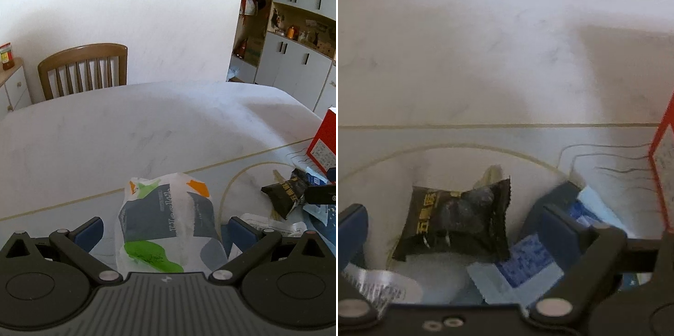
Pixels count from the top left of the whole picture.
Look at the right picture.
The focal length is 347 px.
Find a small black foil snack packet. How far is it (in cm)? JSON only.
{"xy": [457, 220], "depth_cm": 17.9}
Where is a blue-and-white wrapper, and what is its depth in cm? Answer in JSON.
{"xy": [535, 257], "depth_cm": 17.8}
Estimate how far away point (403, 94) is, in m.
0.294
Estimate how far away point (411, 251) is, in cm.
18.7
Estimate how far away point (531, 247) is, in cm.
18.3
